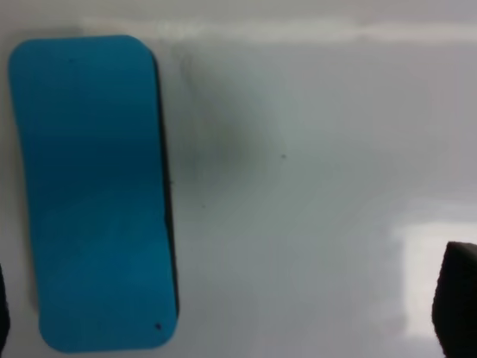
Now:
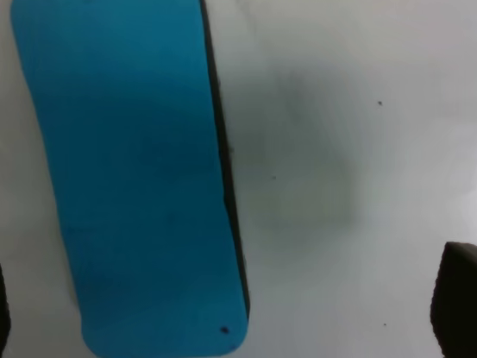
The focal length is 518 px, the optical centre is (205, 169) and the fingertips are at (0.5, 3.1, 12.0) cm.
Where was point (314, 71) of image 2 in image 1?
[238, 128]
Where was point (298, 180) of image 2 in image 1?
[222, 210]
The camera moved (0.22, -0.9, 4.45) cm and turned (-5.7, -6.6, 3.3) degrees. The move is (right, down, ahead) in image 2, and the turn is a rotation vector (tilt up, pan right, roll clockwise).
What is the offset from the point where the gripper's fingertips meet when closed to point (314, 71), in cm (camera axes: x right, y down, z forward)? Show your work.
In image 1: (238, 128)
Lens distortion: small
With the camera's turn undone = (238, 128) rotated by (5.7, 6.6, -3.3) degrees = (295, 71)
Disparity in x = 295 - 314 = -19 px
Pixels from centre = 295 - 205 = 90 px
Depth = (focal length * move right - pixels from centre * move ahead) / disparity = (518 * 0.22 - 90 * 4.45) / (-19) = (113.96 - 400.5) / (-19) = -286.54 / (-19) = 15.1 cm
Right of the camera = (x - centre x) * depth / focal length = (314 - 205) * 15.1 / 518 = 3.2 cm
Down from the camera = (y - centre y) * depth / focal length = (71 - 169) * 15.1 / 518 = -2.9 cm
Offset = (right, down, depth) - fingertips = (3.2, -2.9, 15.1) - (0.5, 3.1, 12.0) = (2.7, -6.0, 3.1) cm
Between the fingers? no
